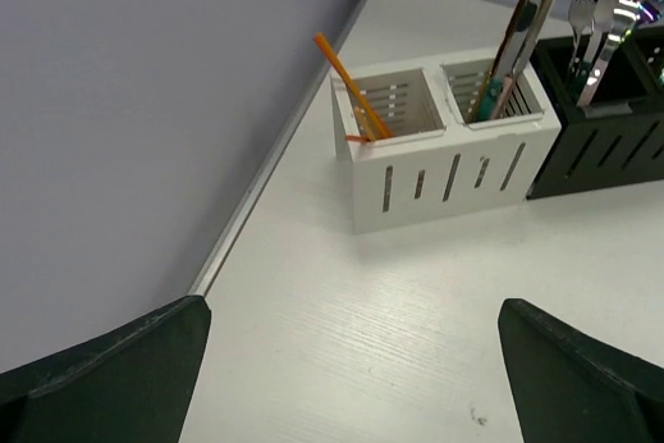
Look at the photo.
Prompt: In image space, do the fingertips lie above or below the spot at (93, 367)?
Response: In the picture, the fingertips are above the spot at (93, 367).

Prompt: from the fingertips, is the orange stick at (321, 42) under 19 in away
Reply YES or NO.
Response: YES

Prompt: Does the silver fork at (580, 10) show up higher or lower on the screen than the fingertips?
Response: The silver fork at (580, 10) is higher in the photo.

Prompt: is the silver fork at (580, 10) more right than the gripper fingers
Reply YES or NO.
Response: YES

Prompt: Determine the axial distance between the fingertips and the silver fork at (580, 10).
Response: About 38.3 cm along the axis.

